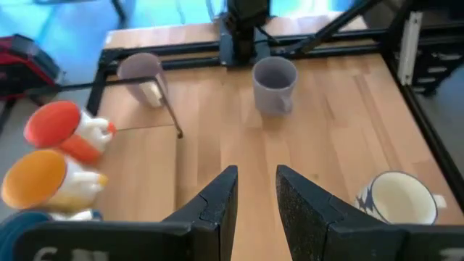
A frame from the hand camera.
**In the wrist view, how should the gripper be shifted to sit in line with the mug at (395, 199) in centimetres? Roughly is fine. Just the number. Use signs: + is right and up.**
(22, -15)

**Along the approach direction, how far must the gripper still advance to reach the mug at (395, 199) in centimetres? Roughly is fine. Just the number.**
19

